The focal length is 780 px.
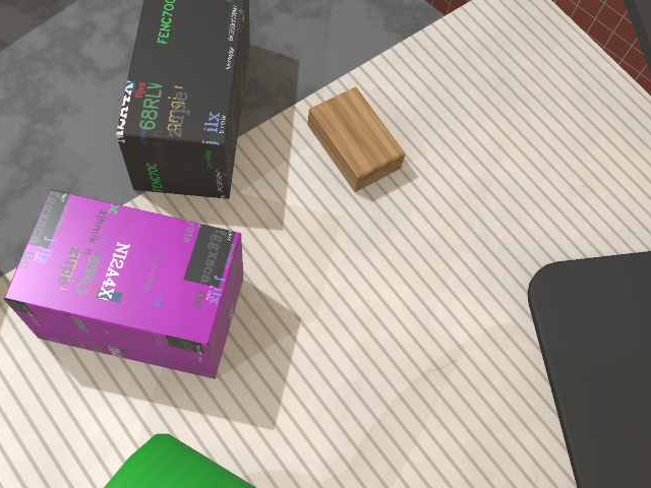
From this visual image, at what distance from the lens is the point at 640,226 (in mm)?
559

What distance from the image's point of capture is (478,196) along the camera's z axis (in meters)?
0.559

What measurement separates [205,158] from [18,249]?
0.142 m

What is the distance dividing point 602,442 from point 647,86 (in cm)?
52.3

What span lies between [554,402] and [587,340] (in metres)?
0.047

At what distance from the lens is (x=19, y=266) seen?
433 mm

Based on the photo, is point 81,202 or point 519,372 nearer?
point 81,202

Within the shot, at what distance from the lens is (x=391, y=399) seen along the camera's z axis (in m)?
0.494

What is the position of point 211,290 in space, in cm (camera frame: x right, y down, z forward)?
(-6.4, 2.6, 43.6)

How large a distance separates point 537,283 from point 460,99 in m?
0.159

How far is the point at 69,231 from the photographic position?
44.4 centimetres

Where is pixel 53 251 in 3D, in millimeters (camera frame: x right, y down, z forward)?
(-153, 4, 438)

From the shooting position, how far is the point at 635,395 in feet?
1.628

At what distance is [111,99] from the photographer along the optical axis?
56.8cm

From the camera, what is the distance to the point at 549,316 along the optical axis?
51.4 centimetres
